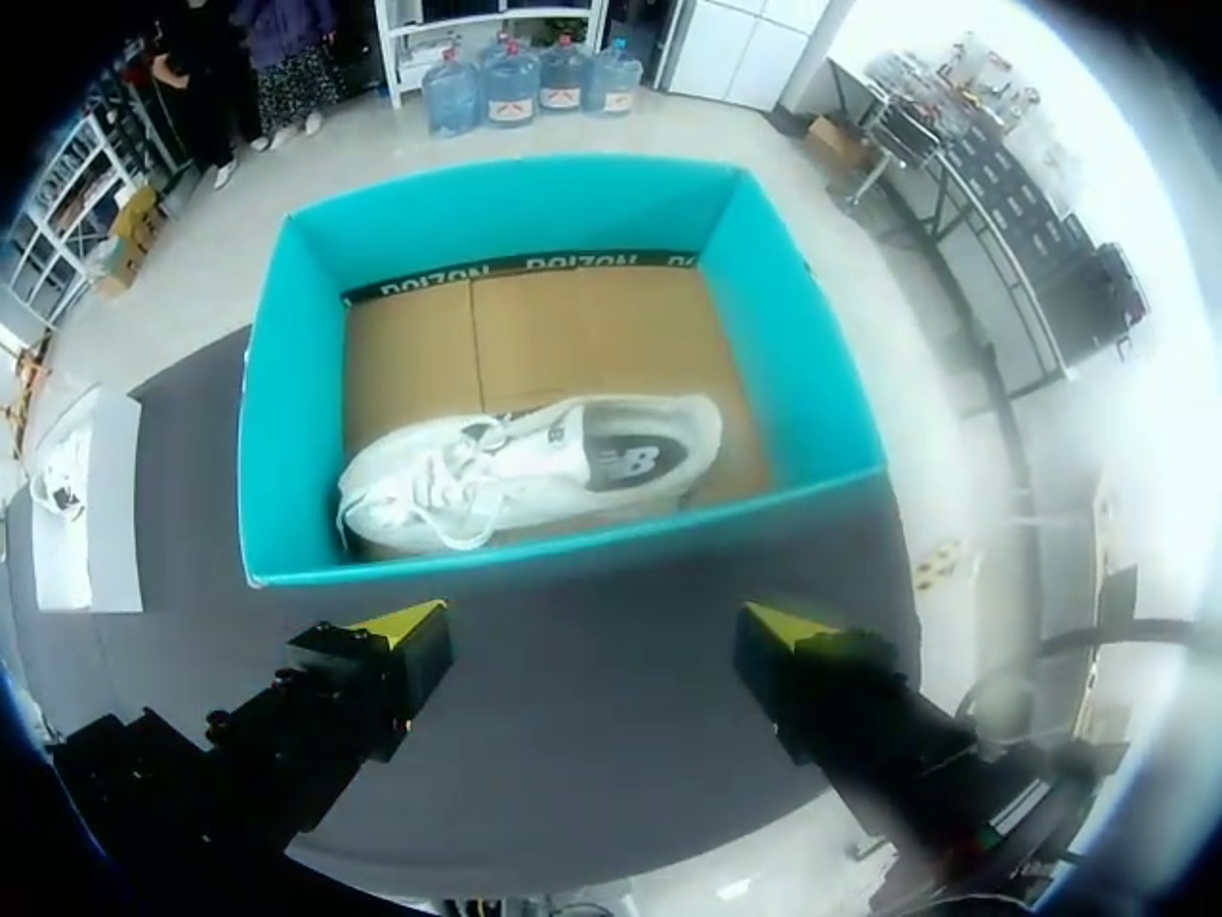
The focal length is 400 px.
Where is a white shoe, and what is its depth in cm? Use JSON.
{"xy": [527, 467], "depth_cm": 24.0}
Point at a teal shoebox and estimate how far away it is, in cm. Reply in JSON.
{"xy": [287, 421], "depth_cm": 22.2}
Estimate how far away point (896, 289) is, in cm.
158.2
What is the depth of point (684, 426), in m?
0.264
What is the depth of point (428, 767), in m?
0.268
